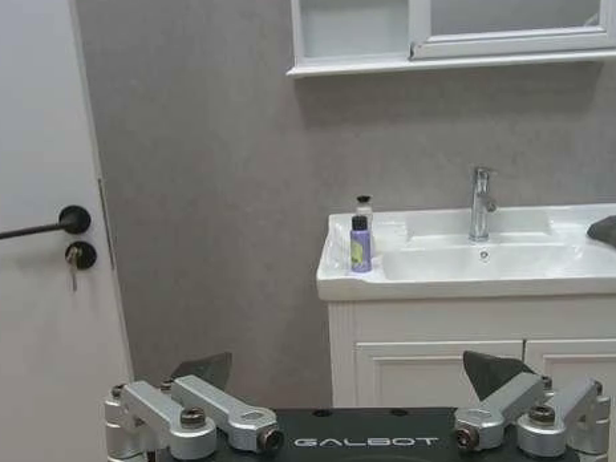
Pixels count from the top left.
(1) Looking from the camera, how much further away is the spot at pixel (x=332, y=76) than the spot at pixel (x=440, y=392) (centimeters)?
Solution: about 29.2 cm
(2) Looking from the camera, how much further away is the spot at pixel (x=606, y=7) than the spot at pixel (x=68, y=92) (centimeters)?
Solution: about 27.8 cm
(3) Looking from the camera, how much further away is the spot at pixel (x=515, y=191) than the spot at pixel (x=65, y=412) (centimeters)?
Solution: about 37.4 cm
